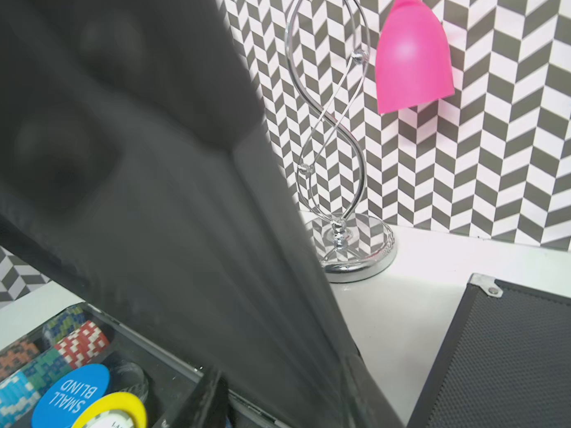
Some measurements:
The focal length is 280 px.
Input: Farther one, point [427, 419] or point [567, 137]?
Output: Point [567, 137], I'd say.
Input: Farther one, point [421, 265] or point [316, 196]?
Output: Point [316, 196], I'd say.
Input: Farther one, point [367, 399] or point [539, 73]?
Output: Point [539, 73], I'd say.
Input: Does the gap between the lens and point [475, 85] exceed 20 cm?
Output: yep
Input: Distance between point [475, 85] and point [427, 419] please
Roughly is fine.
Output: My estimate is 34 cm.
